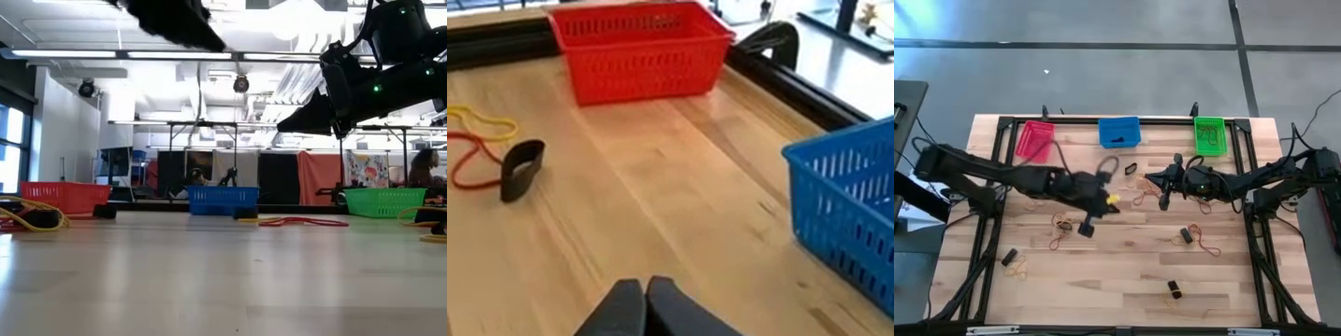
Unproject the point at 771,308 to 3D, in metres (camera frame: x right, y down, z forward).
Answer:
(0.052, 0.075, 0.304)

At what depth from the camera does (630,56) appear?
1.587 feet

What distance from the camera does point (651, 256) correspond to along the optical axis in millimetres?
332

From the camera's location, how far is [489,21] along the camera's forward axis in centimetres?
66.3

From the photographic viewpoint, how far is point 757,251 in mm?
344

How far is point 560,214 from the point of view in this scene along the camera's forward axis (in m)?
0.361

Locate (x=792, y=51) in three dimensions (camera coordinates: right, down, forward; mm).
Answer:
(120, -116, 601)

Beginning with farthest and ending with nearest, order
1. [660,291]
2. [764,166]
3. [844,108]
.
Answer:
[844,108] > [764,166] > [660,291]

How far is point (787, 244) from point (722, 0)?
3471 mm

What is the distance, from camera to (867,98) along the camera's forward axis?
8.649 ft

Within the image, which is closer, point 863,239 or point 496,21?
point 863,239

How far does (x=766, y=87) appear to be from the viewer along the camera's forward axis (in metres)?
0.546

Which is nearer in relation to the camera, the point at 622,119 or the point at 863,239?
the point at 863,239

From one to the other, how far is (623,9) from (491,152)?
223 mm

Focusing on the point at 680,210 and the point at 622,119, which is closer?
the point at 680,210

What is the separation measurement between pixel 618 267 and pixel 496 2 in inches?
130.59

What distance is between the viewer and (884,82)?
2.793m

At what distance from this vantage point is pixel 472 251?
323mm

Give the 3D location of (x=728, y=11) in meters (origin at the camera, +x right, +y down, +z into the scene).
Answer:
(0.328, -0.931, 3.532)

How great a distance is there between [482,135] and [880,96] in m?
2.473

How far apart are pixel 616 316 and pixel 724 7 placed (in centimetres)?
364.4

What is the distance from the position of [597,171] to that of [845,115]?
203 mm

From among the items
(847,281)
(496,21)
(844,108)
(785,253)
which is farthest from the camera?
(496,21)
